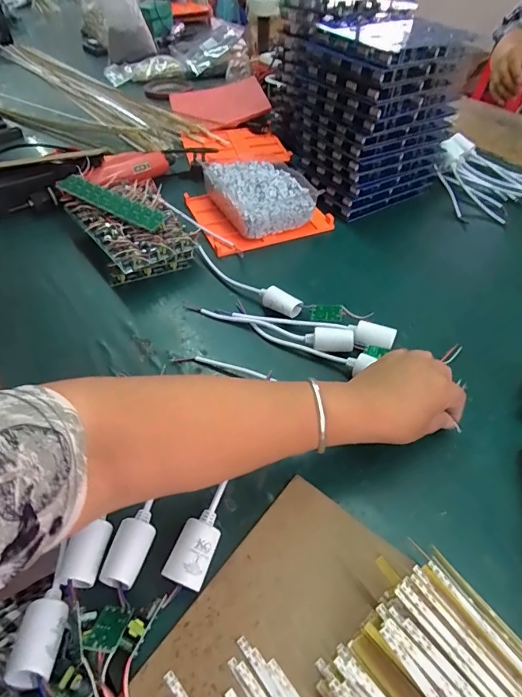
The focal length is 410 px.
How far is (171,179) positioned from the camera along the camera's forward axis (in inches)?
28.60

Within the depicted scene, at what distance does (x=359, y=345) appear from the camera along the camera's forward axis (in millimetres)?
452

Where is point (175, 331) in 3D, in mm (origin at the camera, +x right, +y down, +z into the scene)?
(-101, -20, 482)

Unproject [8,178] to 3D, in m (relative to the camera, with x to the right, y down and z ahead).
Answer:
(-0.393, -0.265, 0.635)

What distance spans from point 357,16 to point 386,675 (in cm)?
81.4

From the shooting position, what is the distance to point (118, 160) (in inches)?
26.69

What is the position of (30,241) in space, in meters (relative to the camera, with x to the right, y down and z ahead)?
(-0.349, -0.162, 0.618)

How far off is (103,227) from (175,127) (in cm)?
44.4

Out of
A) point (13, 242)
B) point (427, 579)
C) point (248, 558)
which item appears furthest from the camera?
point (13, 242)

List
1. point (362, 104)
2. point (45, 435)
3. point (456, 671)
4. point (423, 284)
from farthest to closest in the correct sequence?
point (423, 284) > point (362, 104) > point (456, 671) > point (45, 435)

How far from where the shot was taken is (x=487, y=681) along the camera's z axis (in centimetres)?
23.8

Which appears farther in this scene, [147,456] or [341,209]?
[341,209]

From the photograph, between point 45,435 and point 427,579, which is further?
point 427,579

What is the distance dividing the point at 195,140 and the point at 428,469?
0.752 m

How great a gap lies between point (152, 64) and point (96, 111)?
0.257m

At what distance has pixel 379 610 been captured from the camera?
0.268 meters

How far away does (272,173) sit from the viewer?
0.643 m

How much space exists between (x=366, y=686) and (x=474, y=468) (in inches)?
8.12

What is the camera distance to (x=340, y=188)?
640 mm

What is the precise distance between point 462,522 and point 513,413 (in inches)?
5.77

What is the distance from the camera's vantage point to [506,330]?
0.858m

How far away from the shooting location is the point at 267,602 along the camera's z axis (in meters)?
0.298

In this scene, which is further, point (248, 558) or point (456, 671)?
point (248, 558)
